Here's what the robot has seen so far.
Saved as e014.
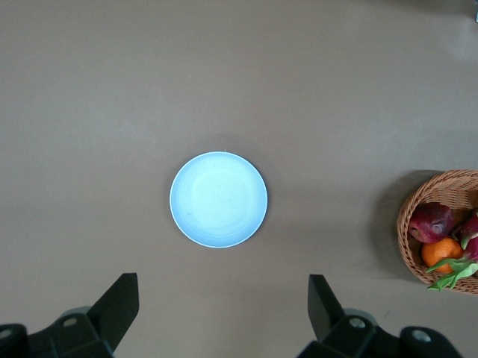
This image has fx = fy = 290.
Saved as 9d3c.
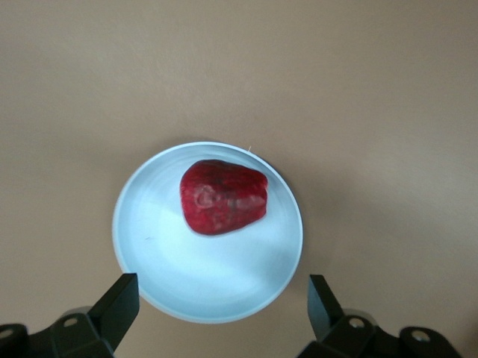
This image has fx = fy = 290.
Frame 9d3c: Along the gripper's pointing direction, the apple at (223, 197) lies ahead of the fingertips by 8.6 centimeters.
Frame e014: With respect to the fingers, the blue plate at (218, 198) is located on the left.
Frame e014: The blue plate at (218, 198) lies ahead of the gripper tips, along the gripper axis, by 44.2 centimeters.
